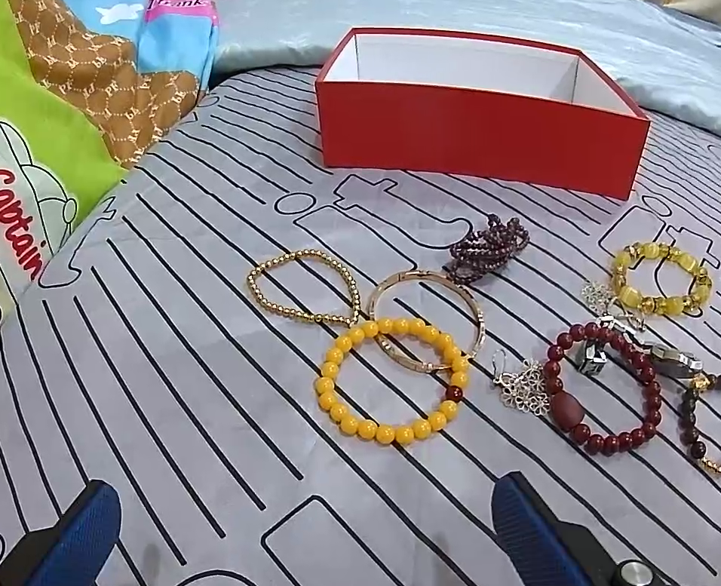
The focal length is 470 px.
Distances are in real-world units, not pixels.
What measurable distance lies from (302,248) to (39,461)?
176 mm

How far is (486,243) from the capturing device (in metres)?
0.243

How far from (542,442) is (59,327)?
9.92 inches

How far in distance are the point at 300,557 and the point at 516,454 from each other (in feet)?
0.304

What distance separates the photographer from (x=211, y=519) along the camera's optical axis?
0.152 meters

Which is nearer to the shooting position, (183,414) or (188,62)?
(183,414)

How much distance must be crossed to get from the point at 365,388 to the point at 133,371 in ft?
0.362

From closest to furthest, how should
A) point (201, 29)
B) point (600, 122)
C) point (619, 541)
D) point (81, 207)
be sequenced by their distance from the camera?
point (619, 541) → point (600, 122) → point (81, 207) → point (201, 29)

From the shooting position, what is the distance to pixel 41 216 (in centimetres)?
26.3

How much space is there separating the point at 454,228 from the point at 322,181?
98 millimetres

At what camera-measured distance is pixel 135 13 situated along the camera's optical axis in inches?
17.74

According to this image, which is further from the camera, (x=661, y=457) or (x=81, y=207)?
(x=81, y=207)

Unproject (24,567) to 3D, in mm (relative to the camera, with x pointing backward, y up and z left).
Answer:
(-58, -50, 62)

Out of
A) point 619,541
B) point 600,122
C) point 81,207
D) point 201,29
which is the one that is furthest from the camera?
point 201,29

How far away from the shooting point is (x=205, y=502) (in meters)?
0.157

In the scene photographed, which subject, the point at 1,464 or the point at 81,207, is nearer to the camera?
the point at 1,464

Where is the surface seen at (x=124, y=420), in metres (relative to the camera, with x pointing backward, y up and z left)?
(-0.182, -0.056, 0.104)

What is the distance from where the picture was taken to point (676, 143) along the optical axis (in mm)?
380

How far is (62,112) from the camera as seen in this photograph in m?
0.313

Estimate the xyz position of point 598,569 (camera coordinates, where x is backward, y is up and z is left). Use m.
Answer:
(-0.069, -0.050, -0.048)

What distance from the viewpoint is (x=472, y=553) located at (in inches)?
5.60

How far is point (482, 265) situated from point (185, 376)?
0.514ft

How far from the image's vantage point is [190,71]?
45.8cm
